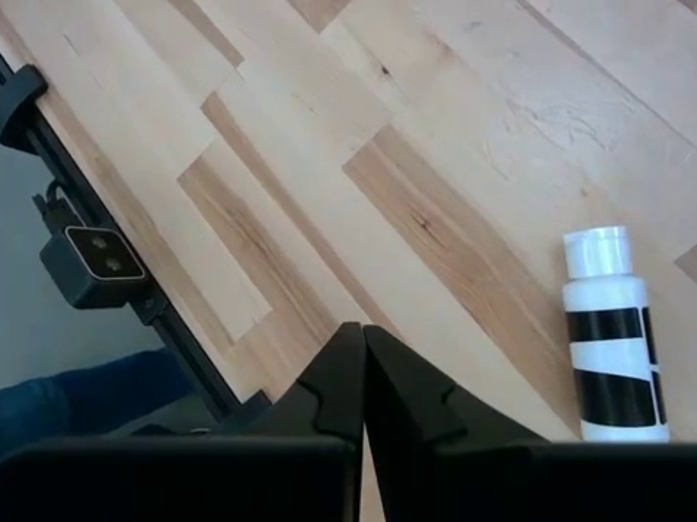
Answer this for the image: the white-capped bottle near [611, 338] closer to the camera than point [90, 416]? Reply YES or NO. YES.
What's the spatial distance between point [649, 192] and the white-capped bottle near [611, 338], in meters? roughly 0.081 meters
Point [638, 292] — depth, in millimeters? It's about 211 millimeters away.
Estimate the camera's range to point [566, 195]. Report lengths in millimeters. Point [566, 195] sits about 249 millimeters away.
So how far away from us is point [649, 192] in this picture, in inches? Approximately 9.4 inches.
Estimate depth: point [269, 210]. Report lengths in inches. The depth is 11.5 inches.
